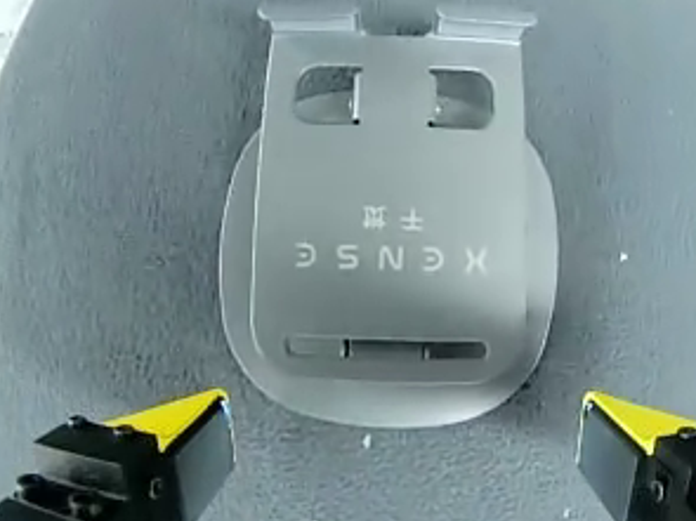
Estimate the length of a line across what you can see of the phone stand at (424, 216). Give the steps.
Physical span ≈ 8.4 cm
Endpoints: (225, 212), (556, 219)
Span in the image = √((556 − 225)² + (219 − 212)²) = 331 px
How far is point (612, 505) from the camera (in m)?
0.080
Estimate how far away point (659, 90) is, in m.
0.128
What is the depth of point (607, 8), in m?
0.130
